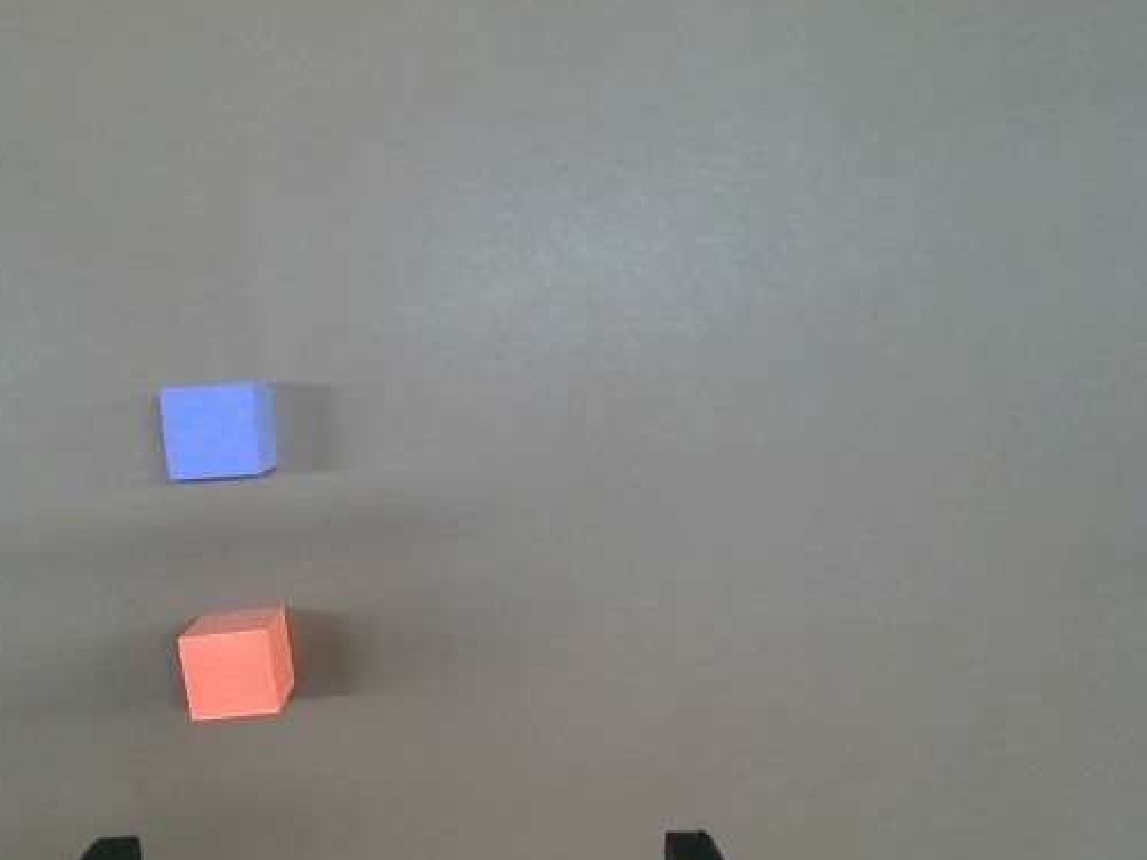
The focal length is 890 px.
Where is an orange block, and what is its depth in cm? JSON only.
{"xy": [233, 651], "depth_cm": 60.0}
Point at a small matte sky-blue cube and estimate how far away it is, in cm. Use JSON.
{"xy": [217, 423], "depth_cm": 57.3}
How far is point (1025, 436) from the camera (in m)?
0.635
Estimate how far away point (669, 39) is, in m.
0.588
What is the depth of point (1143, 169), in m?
0.602
